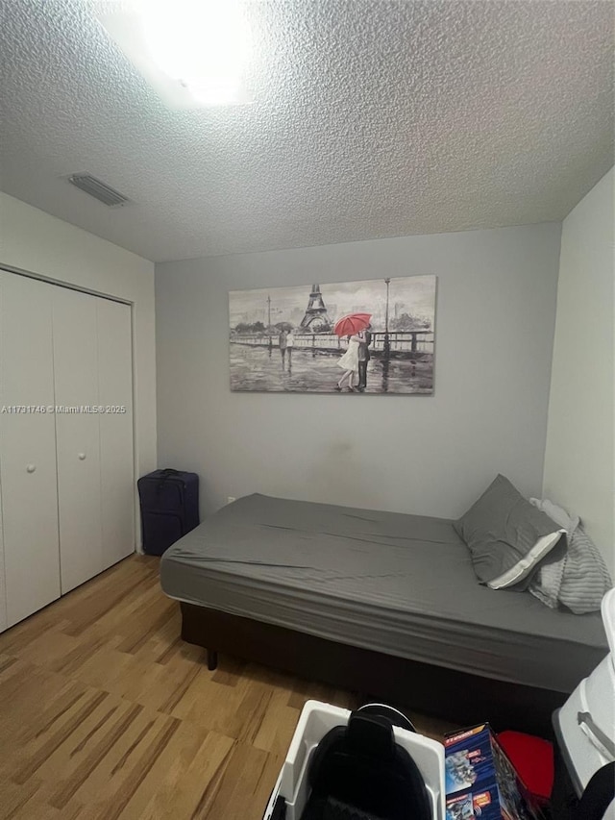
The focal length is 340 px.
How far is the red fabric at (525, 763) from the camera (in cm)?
122.9
